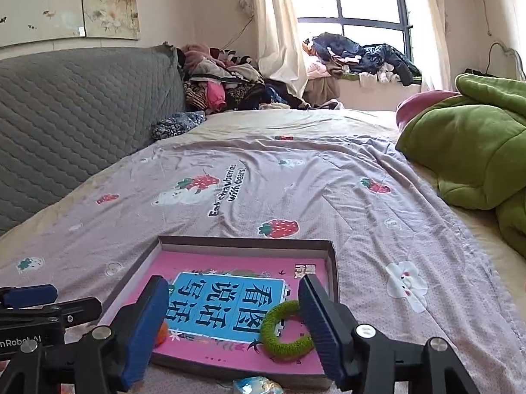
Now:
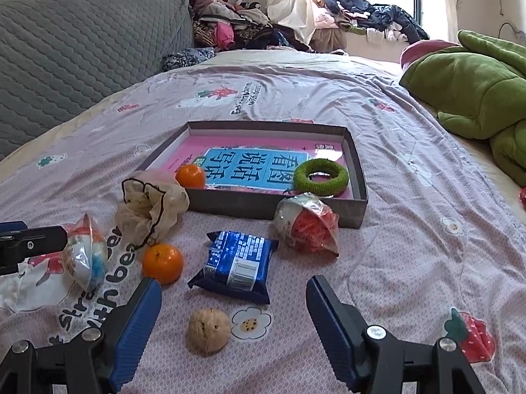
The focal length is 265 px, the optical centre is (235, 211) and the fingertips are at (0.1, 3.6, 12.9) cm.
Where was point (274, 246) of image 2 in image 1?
out of view
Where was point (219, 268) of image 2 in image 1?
out of view
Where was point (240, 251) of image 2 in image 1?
out of view
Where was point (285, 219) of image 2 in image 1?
out of view
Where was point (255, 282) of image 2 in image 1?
out of view
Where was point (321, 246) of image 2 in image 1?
out of view
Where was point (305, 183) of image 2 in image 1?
[270, 342]
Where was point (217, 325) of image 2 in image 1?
out of view
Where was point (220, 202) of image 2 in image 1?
[179, 365]
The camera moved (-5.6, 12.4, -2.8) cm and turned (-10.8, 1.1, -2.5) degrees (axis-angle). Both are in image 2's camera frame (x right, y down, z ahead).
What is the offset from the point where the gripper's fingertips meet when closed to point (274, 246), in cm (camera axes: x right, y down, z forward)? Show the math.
Match in image 1: out of view, so can't triangulate
Estimated depth ≈ 24.6 cm
Right of the camera = (x - centre x) * depth / focal length = (274 - 235) * 24.6 / 265 = 3.6 cm
Down from the camera = (y - centre y) * depth / focal length = (246 - 211) * 24.6 / 265 = 3.2 cm
From the fingertips = (right, down, depth) - fingertips = (3.6, 3.2, 24.6) - (0.1, 3.6, 12.9) = (3.5, -0.4, 11.7) cm
Between the fingers? no
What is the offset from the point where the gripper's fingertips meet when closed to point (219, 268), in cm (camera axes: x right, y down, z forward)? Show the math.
Match in image 1: out of view, so can't triangulate
Estimated depth ≈ 20.8 cm
Right of the camera = (x - centre x) * depth / focal length = (219 - 235) * 20.8 / 265 = -1.3 cm
Down from the camera = (y - centre y) * depth / focal length = (268 - 211) * 20.8 / 265 = 4.5 cm
From the fingertips = (right, down, depth) - fingertips = (-1.3, 4.5, 20.8) - (0.1, 3.6, 12.9) = (-1.4, 0.9, 7.9) cm
Between the fingers? no
